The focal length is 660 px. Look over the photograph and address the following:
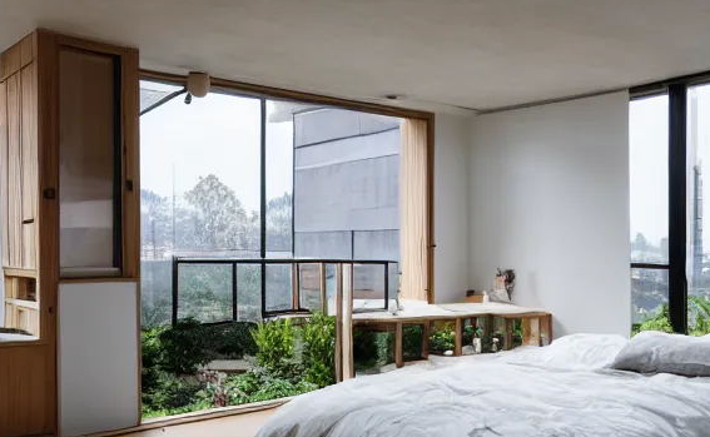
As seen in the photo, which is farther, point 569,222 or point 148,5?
point 569,222

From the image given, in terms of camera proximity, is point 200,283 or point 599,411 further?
point 200,283

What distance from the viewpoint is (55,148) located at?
4.04m

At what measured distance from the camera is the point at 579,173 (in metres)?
5.70

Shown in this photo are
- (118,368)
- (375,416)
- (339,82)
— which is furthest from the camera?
(339,82)

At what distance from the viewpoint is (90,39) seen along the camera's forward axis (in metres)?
4.15

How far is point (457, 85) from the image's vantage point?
211 inches

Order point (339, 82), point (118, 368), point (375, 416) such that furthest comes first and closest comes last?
point (339, 82) → point (118, 368) → point (375, 416)

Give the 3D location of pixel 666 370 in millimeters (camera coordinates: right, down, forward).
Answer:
(1705, 830, 3620)

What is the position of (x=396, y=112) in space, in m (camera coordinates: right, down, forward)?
(0.38, -0.97, 6.12)

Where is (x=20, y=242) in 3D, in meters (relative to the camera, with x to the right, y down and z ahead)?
(-2.11, 0.15, 4.15)

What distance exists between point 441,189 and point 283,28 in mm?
2880

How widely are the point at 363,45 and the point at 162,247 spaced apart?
8.06ft

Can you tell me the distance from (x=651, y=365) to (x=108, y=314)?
10.8 feet

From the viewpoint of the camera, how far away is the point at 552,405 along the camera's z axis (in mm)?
2963

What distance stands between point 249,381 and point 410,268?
1877mm

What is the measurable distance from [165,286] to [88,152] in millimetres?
1524

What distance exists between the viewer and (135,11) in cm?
366

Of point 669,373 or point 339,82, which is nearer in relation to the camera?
point 669,373

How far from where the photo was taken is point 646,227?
5.36 m

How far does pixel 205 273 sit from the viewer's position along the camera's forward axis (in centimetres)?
553

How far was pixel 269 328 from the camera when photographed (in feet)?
18.8

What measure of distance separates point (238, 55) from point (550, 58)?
6.94 ft
